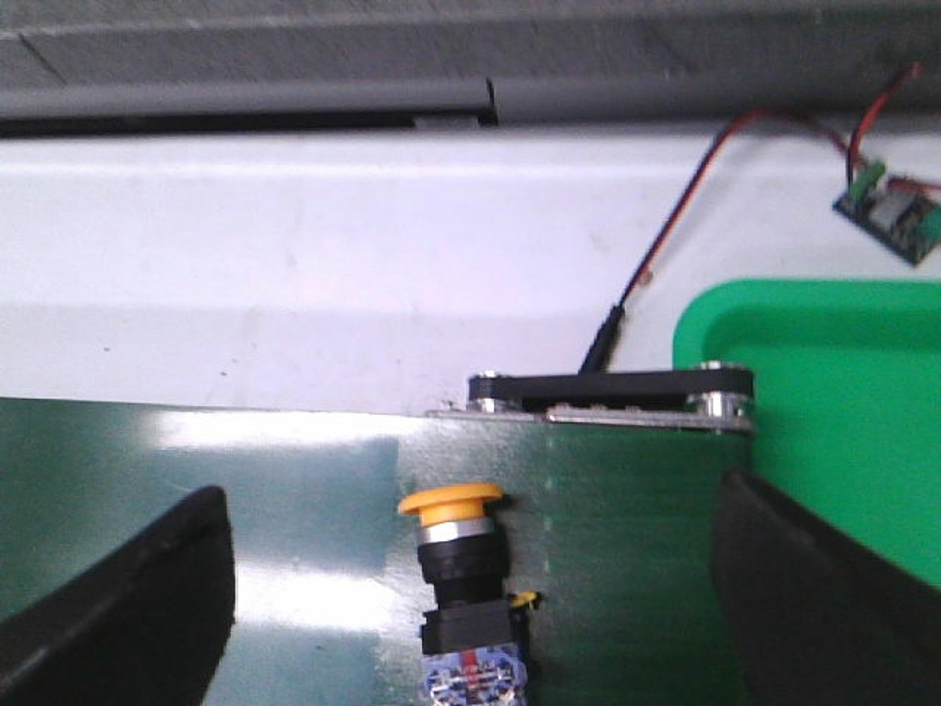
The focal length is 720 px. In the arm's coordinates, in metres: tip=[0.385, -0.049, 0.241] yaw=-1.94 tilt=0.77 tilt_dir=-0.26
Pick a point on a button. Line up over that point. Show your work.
Button: at (459, 581)
Where the gripper would land: (533, 598)
Error right in the picture ≈ -0.026 m
Error up in the picture ≈ 0.005 m
Picture right, in the arm's axes = (cos(yaw), sin(yaw)) = (cos(-1.94), sin(-1.94)) = (-0.361, -0.933)
Picture up, in the arm's axes = (-sin(yaw), cos(yaw)) = (0.933, -0.361)
Move = error right × picture right + error up × picture up = -0.026 × (-0.361, -0.933) + 0.005 × (0.933, -0.361) = (0.014, 0.022) m
Target = tip + move = (0.385, -0.049) + (0.014, 0.022) = (0.399, -0.027) m
Length of the move = √(0.014² + 0.022²) = 0.026 m
Lined up before moving (within 0.02 m)? 0.026 ≥ 0.02, so no
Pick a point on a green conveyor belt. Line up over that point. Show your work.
Green conveyor belt: at (296, 590)
Where the gripper would land: (533, 598)
Error right in the picture ≈ -0.090 m
Error up in the picture ≈ 0.006 m
Picture right, in the arm's axes = (cos(yaw), sin(yaw)) = (cos(-1.94), sin(-1.94)) = (-0.361, -0.933)
Picture up, in the arm's axes = (-sin(yaw), cos(yaw)) = (0.933, -0.361)
Move = error right × picture right + error up × picture up = -0.090 × (-0.361, -0.933) + 0.006 × (0.933, -0.361) = (0.038, 0.082) m
Target = tip + move = (0.385, -0.049) + (0.038, 0.082) = (0.423, 0.033) m
Length of the move = √(0.038² + 0.082²) = 0.090 m
Lined up before moving (within 0.02 m)? 0.090 ≥ 0.02, so no
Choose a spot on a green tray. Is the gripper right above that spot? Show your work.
Green tray: at (838, 399)
Where the gripper would land: (533, 598)
Error right in the picture ≈ 0.142 m
Error up in the picture ≈ 0.087 m
Picture right, in the arm's axes = (cos(yaw), sin(yaw)) = (cos(-1.94), sin(-1.94)) = (-0.361, -0.933)
Picture up, in the arm's axes = (-sin(yaw), cos(yaw)) = (0.933, -0.361)
Move = error right × picture right + error up × picture up = 0.142 × (-0.361, -0.933) + 0.087 × (0.933, -0.361) = (0.030, -0.164) m
Target = tip + move = (0.385, -0.049) + (0.030, -0.164) = (0.415, -0.213) m
Length of the move = √(0.030² + (-0.164)²) = 0.167 m
Lined up (within 0.02 m)? 0.167 ≥ 0.02, so no
